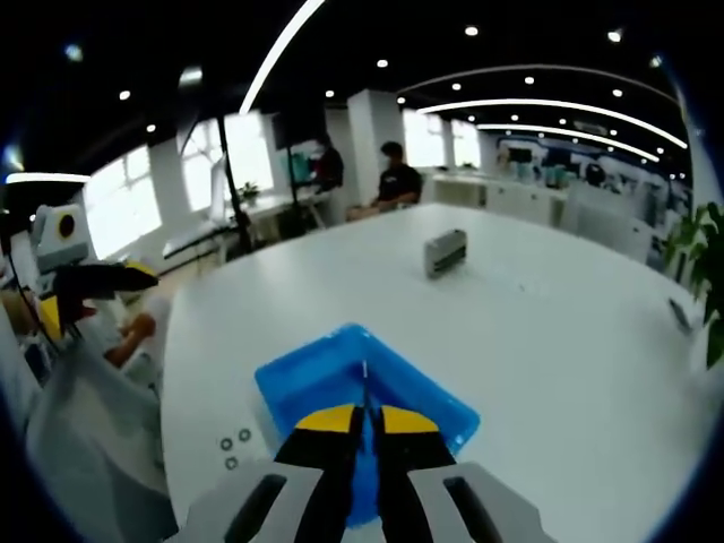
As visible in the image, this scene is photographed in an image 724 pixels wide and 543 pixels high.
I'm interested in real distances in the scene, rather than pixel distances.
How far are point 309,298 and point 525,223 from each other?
83.6cm

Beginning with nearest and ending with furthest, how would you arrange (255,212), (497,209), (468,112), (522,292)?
(522,292) < (255,212) < (497,209) < (468,112)

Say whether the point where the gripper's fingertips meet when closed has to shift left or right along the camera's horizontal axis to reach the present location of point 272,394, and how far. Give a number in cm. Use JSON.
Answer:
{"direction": "left", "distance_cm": 9.7}

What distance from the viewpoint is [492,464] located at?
0.469 ft

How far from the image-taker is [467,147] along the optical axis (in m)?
5.13

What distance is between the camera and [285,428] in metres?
0.16

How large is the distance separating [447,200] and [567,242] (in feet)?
8.80

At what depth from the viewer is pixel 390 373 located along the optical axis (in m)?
0.22

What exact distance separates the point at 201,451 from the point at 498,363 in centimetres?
34.9

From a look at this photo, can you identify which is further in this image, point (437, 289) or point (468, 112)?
point (468, 112)

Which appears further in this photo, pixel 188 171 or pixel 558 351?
pixel 188 171

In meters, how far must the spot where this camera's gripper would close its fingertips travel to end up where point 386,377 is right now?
0.11

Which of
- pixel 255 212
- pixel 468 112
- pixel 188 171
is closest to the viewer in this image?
pixel 255 212

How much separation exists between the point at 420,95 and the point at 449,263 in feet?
15.92

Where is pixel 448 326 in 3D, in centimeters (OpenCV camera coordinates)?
(11.6, 5.3, 31.7)

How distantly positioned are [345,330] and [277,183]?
4.26m

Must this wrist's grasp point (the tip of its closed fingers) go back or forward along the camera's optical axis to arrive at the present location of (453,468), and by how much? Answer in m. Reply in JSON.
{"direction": "back", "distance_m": 0.075}

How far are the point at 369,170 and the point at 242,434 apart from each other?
4.08 metres

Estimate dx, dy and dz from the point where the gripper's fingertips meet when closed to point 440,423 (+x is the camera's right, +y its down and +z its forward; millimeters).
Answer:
(59, 52, 46)

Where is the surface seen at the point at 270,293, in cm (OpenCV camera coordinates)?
(-19.0, 1.1, 45.8)

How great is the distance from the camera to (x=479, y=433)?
0.17 metres

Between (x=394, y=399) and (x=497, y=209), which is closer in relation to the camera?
(x=394, y=399)

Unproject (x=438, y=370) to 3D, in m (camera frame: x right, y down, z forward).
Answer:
(0.083, 0.093, 0.253)

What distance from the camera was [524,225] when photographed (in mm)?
728

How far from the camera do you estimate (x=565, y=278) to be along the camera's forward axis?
381 millimetres

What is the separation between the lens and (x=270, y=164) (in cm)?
355.6

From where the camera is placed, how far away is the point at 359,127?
3.43m
